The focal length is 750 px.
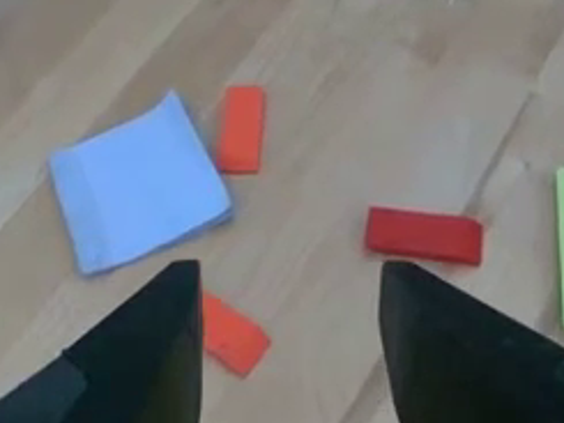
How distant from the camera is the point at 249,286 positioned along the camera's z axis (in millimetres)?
331

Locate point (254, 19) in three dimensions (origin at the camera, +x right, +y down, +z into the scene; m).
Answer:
(-0.016, -0.108, 0.415)

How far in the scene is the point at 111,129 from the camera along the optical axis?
38.3 centimetres

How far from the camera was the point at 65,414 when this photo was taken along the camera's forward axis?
6.3 centimetres

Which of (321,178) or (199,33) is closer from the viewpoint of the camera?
(321,178)

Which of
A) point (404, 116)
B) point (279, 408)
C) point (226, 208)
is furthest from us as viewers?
point (404, 116)

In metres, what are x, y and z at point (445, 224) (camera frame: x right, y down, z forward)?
(0.070, 0.005, 0.332)

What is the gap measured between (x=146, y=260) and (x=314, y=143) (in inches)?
3.92

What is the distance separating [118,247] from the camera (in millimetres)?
343

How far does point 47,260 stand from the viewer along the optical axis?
34.7 cm

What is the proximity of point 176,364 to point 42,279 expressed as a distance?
0.916 ft

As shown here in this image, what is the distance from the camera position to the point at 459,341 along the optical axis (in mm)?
81

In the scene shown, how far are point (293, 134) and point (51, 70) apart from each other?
147mm

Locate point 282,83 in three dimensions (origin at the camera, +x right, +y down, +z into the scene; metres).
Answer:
(-0.001, -0.067, 0.389)

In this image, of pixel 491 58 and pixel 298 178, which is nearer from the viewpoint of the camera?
pixel 298 178

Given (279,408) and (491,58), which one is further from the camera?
(491,58)

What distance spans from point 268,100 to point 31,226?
0.443 feet

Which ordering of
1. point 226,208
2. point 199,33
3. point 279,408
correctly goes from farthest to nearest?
1. point 199,33
2. point 226,208
3. point 279,408

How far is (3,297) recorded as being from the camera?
339mm

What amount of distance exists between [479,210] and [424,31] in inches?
4.41

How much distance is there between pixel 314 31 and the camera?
40.6 cm

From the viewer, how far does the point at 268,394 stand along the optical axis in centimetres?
30.6

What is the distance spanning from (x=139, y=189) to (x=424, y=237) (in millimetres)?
135
